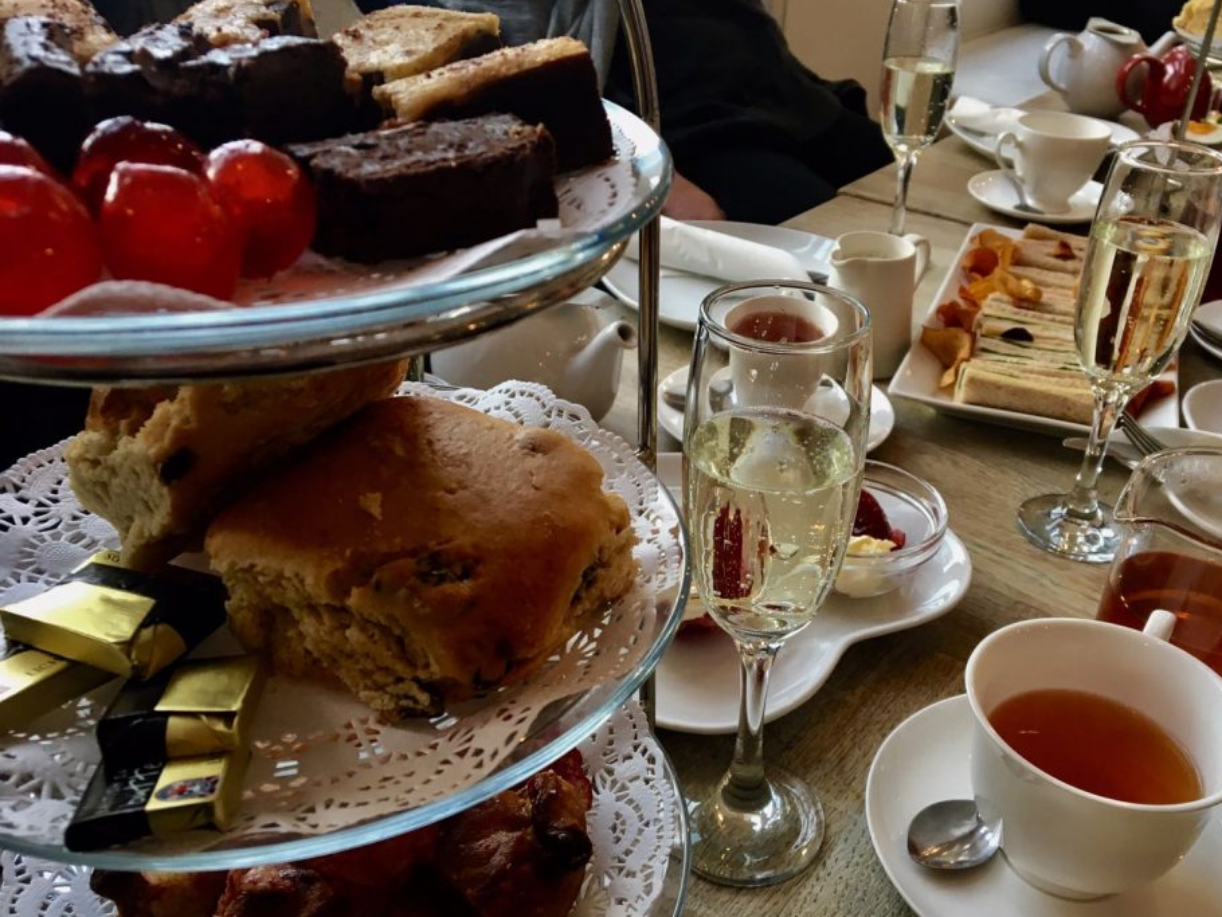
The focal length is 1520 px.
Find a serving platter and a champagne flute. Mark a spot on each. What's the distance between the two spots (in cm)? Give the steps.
Serving platter: pixel (940, 399), depth ~ 73.7 cm
Champagne flute: pixel (770, 529), depth ~ 46.7 cm
Offset across the image ~ 11.3 cm
Depth offset = 73.7 - 46.7 = 27.0 cm
Distance = sqrt(offset across the image**2 + depth offset**2) = sqrt(11.3**2 + 27.0**2) = 29.3 cm
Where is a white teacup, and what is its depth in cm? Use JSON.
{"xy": [1077, 816], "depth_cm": 44.1}
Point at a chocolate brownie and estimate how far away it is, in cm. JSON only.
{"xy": [427, 187], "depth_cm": 36.1}
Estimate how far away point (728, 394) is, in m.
0.474
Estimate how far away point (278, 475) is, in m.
0.422
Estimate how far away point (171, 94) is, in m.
0.382
